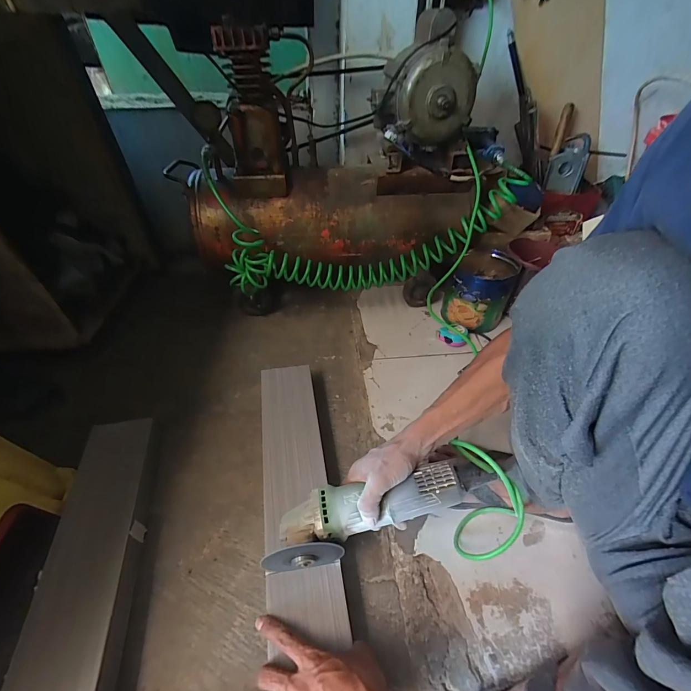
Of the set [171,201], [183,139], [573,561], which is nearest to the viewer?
[573,561]

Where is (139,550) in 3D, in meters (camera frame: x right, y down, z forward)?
(-0.304, 0.304, 0.495)

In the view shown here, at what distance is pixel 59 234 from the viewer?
762 mm

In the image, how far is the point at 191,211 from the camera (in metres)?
0.75

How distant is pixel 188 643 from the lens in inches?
16.90

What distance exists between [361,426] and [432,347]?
0.905 ft

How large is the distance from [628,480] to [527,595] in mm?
267

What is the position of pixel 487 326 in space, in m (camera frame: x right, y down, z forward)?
(0.349, -0.045, 0.850)

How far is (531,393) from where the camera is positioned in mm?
317

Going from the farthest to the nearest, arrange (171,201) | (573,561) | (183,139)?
(171,201) → (183,139) → (573,561)

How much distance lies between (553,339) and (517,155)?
1.09 metres

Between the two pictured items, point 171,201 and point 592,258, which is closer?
point 592,258

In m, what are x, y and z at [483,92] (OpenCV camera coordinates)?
(0.365, -0.662, 0.937)

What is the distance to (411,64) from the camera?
628mm

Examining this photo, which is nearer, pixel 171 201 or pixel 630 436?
pixel 630 436

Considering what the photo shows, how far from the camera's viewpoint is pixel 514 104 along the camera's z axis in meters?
1.03

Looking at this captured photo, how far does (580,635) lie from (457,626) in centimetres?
15.6

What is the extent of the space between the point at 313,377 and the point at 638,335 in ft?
1.96

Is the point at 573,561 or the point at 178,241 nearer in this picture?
the point at 573,561

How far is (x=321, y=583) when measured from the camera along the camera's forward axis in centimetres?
44.0

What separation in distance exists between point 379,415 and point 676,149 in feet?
1.79

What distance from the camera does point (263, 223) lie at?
76.3 centimetres

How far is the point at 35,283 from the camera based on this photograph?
63.4 centimetres
